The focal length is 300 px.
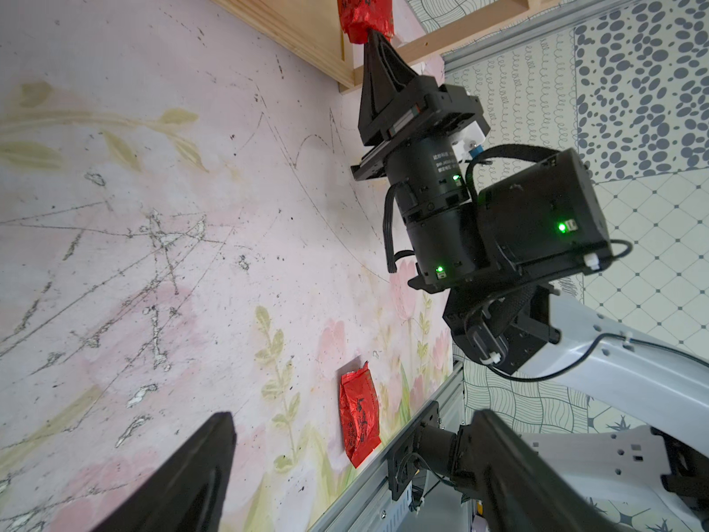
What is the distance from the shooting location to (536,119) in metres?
0.68

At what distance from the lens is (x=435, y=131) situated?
0.736ft

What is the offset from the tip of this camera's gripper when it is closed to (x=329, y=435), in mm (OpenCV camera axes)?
(-28, 135, 252)

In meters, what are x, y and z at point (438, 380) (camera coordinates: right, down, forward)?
(0.181, 0.229, 0.649)

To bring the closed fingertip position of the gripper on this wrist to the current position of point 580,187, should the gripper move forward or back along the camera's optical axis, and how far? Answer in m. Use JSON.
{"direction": "forward", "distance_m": 0.067}

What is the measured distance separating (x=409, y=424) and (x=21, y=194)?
54.2 cm

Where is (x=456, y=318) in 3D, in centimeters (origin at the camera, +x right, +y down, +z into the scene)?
(8.0, 3.8, 23.5)

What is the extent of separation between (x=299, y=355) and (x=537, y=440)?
0.32 metres

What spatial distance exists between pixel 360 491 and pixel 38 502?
334 millimetres

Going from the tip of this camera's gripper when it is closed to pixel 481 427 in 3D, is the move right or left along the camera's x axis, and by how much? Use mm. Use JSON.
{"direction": "right", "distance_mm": 39}

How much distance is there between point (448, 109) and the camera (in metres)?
0.20

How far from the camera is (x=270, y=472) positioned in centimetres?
27.9

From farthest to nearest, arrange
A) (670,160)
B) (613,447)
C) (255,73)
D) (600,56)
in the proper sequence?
(600,56)
(670,160)
(613,447)
(255,73)

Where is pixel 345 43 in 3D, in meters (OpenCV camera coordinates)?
(-0.010, -0.244, 0.344)

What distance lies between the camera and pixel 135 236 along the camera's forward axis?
0.630 feet

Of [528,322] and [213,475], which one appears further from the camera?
[528,322]

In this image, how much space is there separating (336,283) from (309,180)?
0.383ft

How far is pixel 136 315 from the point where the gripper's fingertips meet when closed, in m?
0.17

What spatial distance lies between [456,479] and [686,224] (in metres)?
0.59

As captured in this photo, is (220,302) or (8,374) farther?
(220,302)

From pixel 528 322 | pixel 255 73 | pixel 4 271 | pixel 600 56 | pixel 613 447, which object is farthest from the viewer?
pixel 600 56

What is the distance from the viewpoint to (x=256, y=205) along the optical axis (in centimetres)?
26.9

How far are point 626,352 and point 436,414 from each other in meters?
0.43

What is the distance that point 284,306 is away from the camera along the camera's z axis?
295 mm

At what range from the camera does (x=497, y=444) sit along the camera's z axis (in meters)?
0.08

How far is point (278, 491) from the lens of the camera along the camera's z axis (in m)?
0.29

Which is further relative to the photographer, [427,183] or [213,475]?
[427,183]
